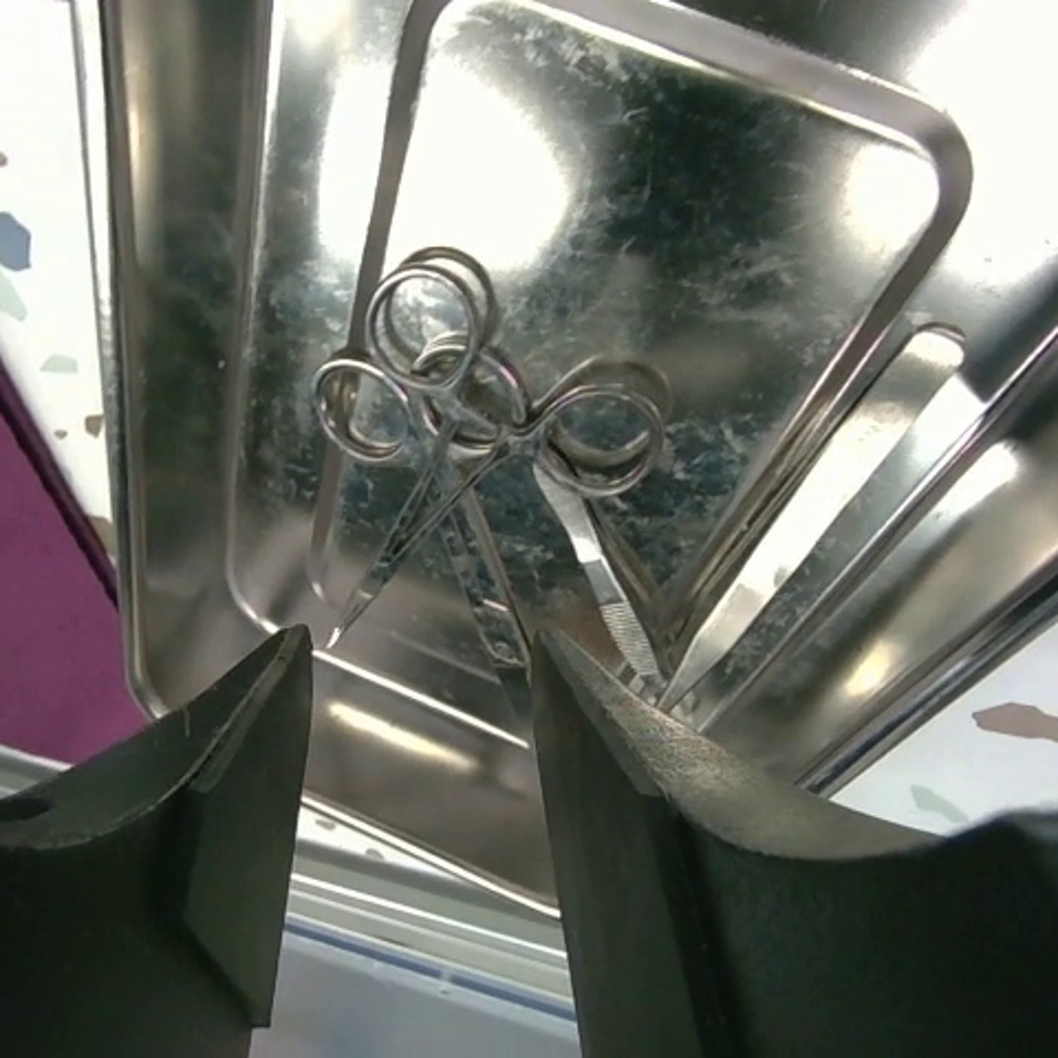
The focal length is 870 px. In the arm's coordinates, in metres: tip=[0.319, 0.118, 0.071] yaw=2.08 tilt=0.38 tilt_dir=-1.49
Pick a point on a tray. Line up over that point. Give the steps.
Tray: pixel (170, 331)
Going straight down, the gripper lands at: (513, 456)
Offset right in the image ≈ -0.068 m
Offset up in the image ≈ 0.029 m
Image right, in the arm's axes = (cos(yaw), sin(yaw)) = (cos(2.08), sin(2.08)) = (-0.487, 0.873)
Image up, in the arm's axes = (-sin(yaw), cos(yaw)) = (-0.873, -0.487)
Move = offset right × image right + offset up × image up = -0.068 × (-0.487, 0.873) + 0.029 × (-0.873, -0.487) = (0.008, -0.073) m
Goal = tip + move = (0.319, 0.118) + (0.008, -0.073) = (0.327, 0.045) m
Length of the move = √(0.008² + (-0.073)²) = 0.073 m
Lined up before the move (within 0.02 m)? 0.073 ≥ 0.02, so no
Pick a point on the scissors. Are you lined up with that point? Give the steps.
Scissors: pixel (455, 422)
Going straight down, the gripper lands at: (513, 456)
Offset right in the image ≈ -0.013 m
Offset up in the image ≈ 0.005 m
Image right, in the arm's axes = (cos(yaw), sin(yaw)) = (cos(2.08), sin(2.08)) = (-0.487, 0.873)
Image up, in the arm's axes = (-sin(yaw), cos(yaw)) = (-0.873, -0.487)
Move = offset right × image right + offset up × image up = -0.013 × (-0.487, 0.873) + 0.005 × (-0.873, -0.487) = (0.002, -0.014) m
Goal = tip + move = (0.319, 0.118) + (0.002, -0.014) = (0.321, 0.104) m
Length of the move = √(0.002² + (-0.014)²) = 0.014 m
Lined up (within 0.02 m)? 0.014 < 0.02, so yes
